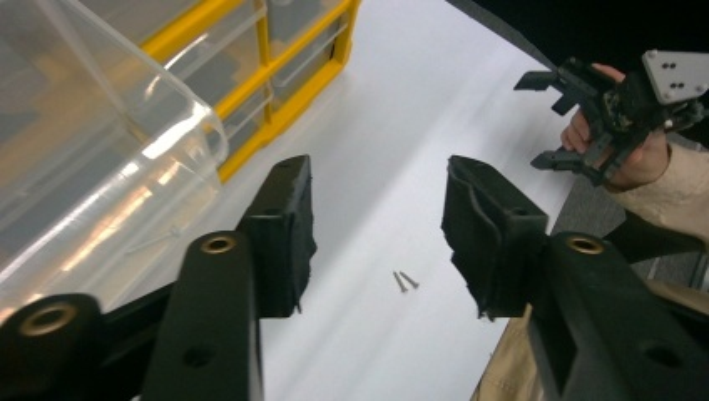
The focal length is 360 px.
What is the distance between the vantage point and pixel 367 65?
1.581 feet

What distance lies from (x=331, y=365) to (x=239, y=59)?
288 mm

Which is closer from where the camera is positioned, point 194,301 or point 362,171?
point 194,301

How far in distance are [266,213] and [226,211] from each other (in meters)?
0.325

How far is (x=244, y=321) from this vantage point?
57 mm

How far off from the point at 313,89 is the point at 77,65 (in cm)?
29.6

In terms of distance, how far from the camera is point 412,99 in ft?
1.568

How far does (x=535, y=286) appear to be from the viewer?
0.081 m

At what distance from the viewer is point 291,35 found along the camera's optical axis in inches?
12.34

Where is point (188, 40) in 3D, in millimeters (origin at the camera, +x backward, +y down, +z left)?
(-211, -93, 97)

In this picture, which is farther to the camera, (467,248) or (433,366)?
(433,366)

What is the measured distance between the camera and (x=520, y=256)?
0.082m

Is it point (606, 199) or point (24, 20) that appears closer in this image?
point (24, 20)

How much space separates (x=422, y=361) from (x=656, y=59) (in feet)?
1.202

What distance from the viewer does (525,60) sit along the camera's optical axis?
53.4 centimetres

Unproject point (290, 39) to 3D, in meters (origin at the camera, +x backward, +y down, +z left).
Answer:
(-0.316, -0.141, 0.056)

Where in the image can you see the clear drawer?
(92, 157)

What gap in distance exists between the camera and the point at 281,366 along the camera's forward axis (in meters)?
0.346
